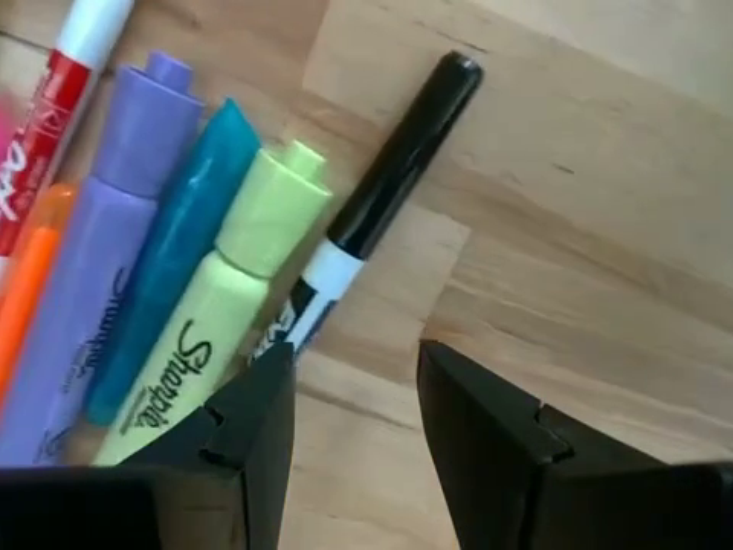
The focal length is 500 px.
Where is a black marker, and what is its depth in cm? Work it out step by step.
Location: (364, 219)
Edges: (349, 200), (387, 225)
Apparent span = √((387 − 349)² + (225 − 200)²) = 45 px
Actual span ≈ 1.0 cm
Depth = focal length × actual span / apparent span = 500 × 1.0 / 45 = 11.1 cm
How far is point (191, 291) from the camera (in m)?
0.11
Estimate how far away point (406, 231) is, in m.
0.12
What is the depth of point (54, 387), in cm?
11.7
